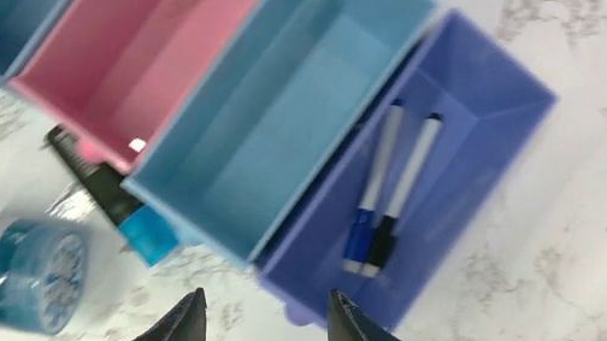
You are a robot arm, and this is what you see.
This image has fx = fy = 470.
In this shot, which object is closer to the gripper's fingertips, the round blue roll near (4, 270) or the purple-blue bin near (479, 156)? the round blue roll
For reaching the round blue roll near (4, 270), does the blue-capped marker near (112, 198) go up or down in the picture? down
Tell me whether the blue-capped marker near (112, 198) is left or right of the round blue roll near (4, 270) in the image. right
